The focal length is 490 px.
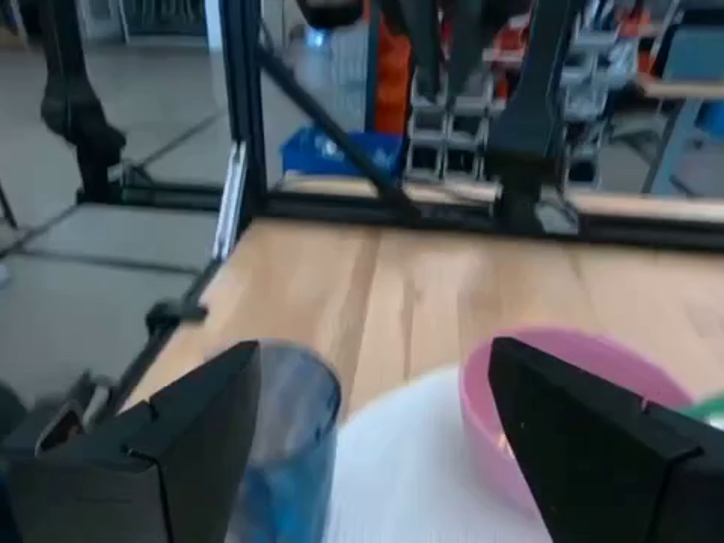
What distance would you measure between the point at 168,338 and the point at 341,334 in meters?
0.170

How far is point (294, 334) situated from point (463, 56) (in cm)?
31.6

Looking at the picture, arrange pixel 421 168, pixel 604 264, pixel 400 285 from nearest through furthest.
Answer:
pixel 400 285
pixel 604 264
pixel 421 168

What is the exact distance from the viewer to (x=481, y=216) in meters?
0.680

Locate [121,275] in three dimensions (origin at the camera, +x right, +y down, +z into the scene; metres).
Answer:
(-1.059, 0.016, 2.063)

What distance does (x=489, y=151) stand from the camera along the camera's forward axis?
0.632m

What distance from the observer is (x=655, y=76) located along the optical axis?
6.631 feet

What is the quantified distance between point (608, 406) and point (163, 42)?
6166 millimetres

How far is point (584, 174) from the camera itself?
225.3 cm

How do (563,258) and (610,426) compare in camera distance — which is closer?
(610,426)

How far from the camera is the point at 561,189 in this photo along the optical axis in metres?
0.661

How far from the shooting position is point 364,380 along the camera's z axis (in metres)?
0.429

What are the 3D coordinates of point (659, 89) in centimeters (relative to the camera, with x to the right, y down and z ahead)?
(114.3, -70.2, 195.6)

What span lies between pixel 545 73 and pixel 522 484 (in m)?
0.457

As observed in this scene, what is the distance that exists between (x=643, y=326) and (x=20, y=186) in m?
3.302

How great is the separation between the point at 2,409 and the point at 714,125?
4.367m

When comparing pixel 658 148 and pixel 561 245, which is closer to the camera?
pixel 561 245

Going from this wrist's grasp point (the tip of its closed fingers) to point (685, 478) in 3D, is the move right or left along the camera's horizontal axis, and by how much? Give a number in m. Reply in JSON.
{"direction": "right", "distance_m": 0.034}

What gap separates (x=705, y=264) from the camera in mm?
625

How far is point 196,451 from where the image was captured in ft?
0.218

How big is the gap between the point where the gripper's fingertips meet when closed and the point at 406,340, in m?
0.373

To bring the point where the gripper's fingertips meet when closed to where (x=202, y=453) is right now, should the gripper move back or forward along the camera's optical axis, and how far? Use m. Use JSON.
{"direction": "back", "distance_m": 0.040}

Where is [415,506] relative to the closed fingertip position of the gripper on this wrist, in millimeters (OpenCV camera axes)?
(33, 139, 219)

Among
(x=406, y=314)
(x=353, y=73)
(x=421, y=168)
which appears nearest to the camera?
(x=406, y=314)

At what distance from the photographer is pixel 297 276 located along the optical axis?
568 millimetres

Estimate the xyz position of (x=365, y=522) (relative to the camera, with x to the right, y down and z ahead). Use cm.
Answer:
(0.2, 16.4, 31.7)

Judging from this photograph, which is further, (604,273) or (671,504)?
(604,273)
